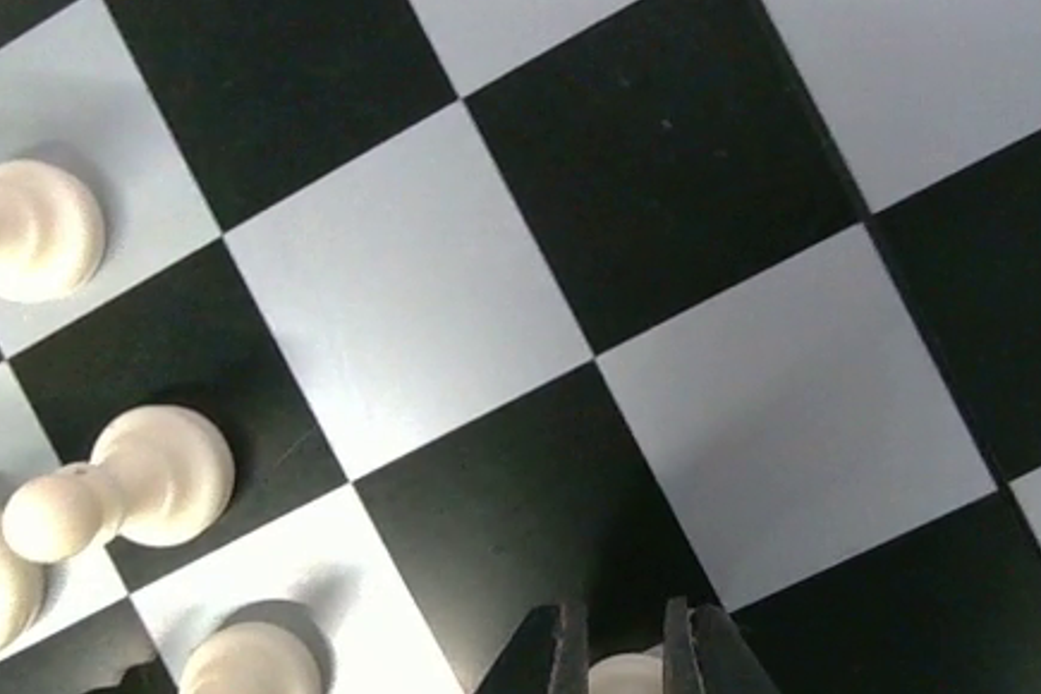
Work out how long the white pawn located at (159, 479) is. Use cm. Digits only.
2.3
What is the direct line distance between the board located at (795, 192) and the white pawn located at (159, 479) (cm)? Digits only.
7.4
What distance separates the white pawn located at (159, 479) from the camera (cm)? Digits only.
9.9
